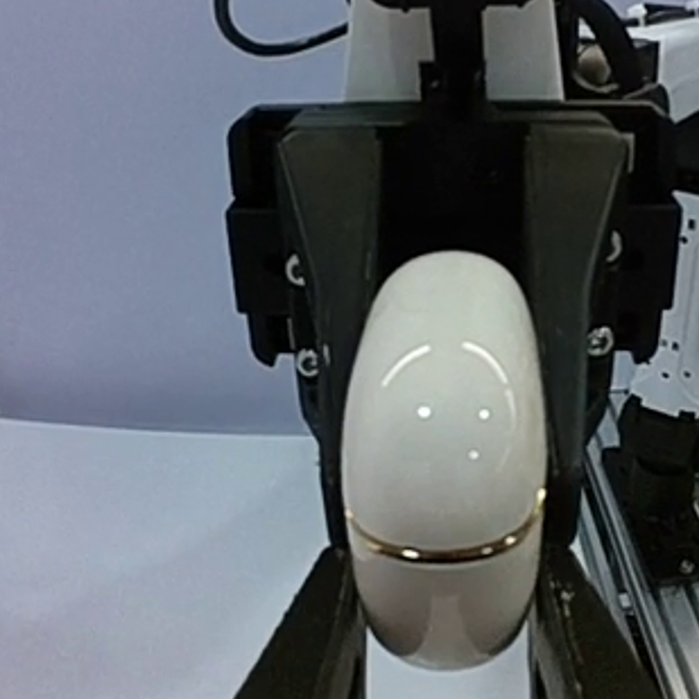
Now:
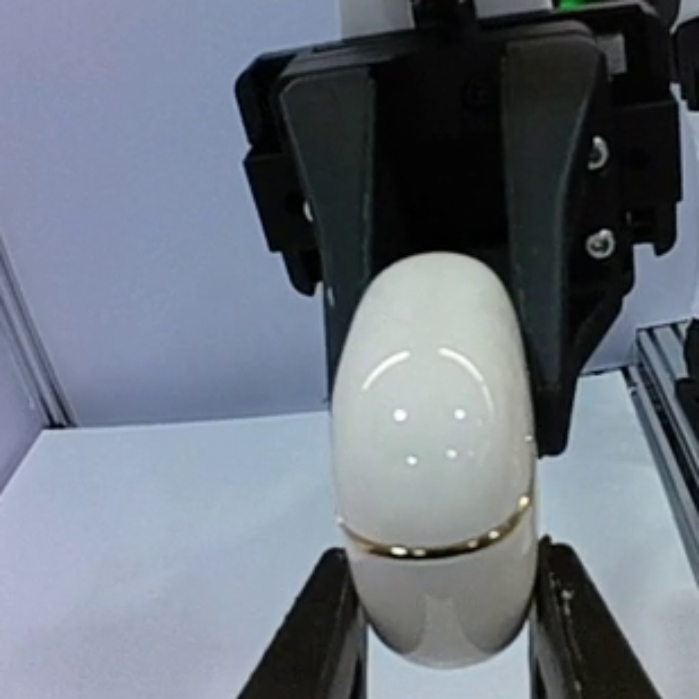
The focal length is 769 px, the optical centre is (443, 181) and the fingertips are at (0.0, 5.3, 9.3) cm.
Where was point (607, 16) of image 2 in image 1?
[622, 113]
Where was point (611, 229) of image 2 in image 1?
[610, 327]
